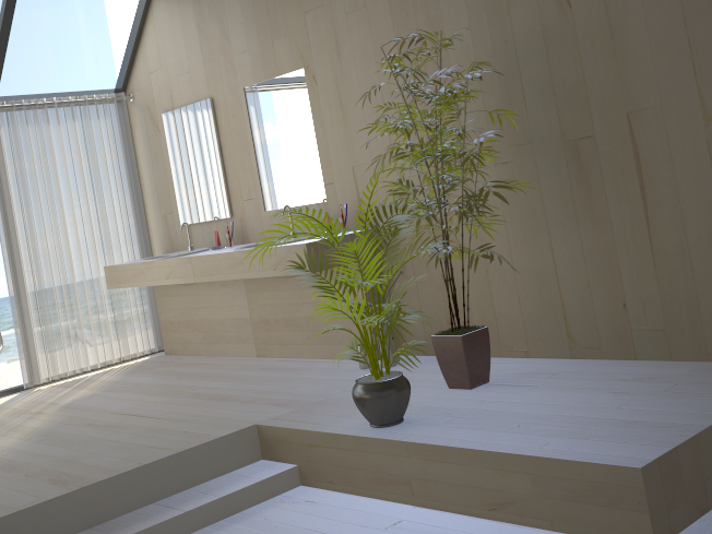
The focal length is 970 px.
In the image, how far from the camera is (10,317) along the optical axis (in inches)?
658

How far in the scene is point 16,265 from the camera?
22.8 ft

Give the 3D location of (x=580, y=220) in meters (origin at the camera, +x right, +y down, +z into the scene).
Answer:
(1.10, -0.23, 4.80)

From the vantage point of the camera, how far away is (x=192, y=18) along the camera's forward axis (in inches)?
269

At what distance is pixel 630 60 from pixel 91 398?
392cm

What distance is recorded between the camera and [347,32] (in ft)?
18.8

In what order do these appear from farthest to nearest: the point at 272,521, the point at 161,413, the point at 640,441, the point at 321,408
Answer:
the point at 161,413 → the point at 321,408 → the point at 272,521 → the point at 640,441

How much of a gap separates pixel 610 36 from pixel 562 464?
82.1 inches

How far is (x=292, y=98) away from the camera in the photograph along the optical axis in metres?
6.20

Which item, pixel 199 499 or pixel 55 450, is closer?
pixel 199 499

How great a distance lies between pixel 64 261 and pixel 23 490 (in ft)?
10.6

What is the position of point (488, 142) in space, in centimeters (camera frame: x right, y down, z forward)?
(68, -64, 493)

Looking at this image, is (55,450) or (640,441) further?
(55,450)

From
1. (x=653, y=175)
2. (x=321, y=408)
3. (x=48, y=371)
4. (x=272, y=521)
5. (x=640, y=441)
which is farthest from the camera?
(x=48, y=371)

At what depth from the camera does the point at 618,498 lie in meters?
3.31

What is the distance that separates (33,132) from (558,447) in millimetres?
4932

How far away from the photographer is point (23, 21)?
1671cm

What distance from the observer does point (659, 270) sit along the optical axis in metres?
4.55

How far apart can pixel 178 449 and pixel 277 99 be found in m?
2.65

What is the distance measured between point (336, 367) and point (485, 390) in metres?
1.42

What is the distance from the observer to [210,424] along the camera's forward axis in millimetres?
4920

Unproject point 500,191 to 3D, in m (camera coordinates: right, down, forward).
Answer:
(0.76, -0.40, 5.12)

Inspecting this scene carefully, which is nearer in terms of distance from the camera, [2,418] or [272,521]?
[272,521]
